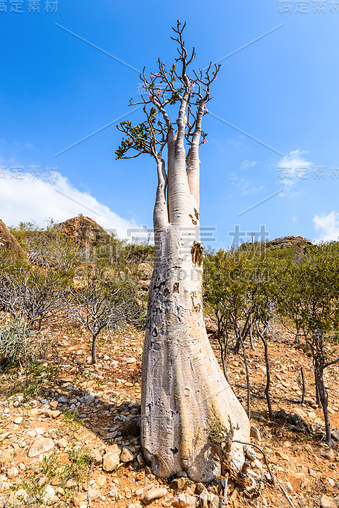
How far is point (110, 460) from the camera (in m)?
2.684
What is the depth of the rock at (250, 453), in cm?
279.5
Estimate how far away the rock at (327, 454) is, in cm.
332.0
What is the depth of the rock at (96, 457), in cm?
270.5
